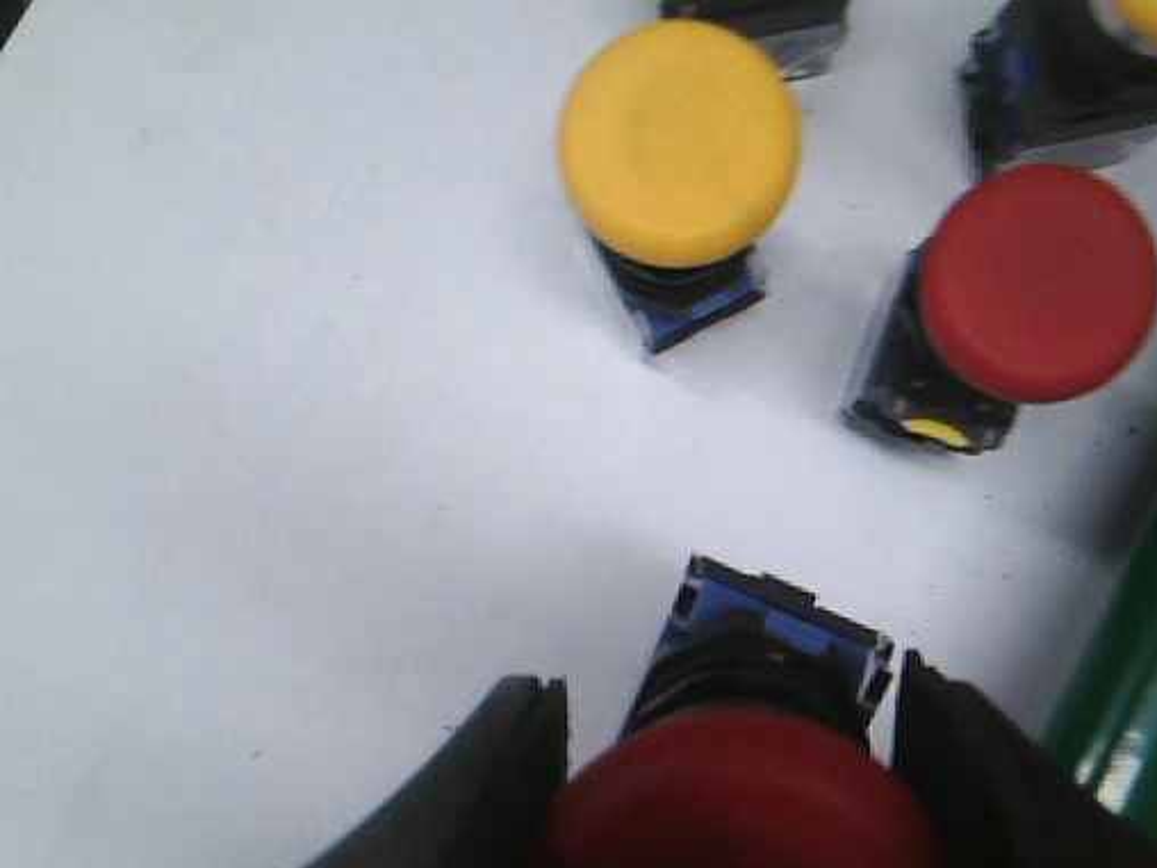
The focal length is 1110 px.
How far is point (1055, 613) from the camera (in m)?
0.249
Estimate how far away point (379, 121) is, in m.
0.244
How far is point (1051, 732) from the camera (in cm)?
18.8
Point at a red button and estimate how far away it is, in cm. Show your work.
Pixel: (1039, 267)
Endpoints: (953, 370), (1126, 198)
Size in pixels = √((1126 − 953)² + (370 − 198)²) = 244 px
Actual size ≈ 3.8 cm
Distance from the camera = focal length × actual size ÷ size in pixels = 1110 × 3.8 ÷ 244 = 17.3 cm
